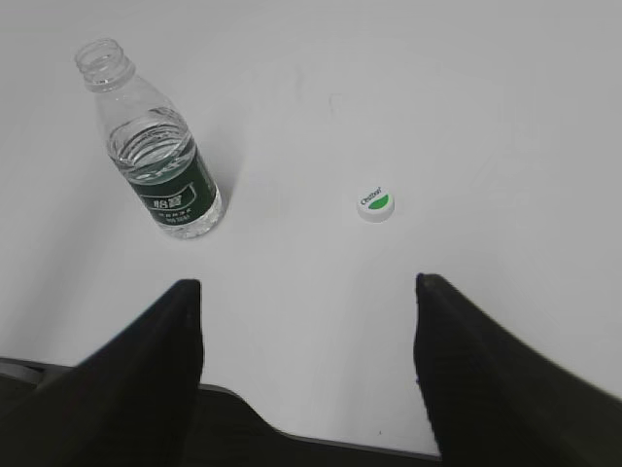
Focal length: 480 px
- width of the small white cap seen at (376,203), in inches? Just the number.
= 1.1
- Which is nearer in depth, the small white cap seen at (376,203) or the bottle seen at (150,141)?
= bottle
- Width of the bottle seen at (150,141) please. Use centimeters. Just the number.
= 5.5
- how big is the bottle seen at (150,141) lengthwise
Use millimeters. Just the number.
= 165
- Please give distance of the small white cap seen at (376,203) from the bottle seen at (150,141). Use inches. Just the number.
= 7.1
